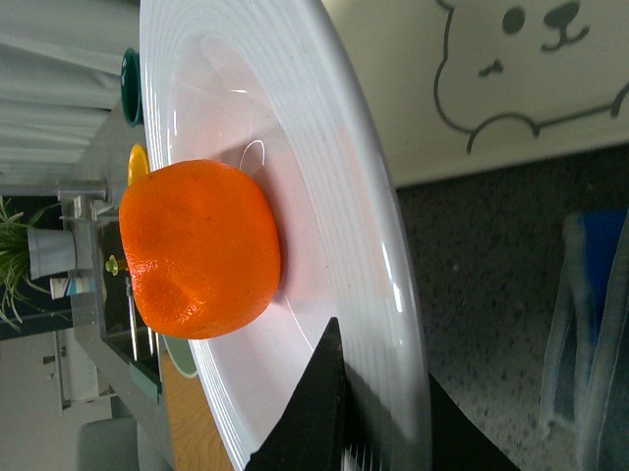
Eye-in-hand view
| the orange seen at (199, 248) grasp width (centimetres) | 5.8 |
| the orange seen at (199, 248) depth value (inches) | 5.5 |
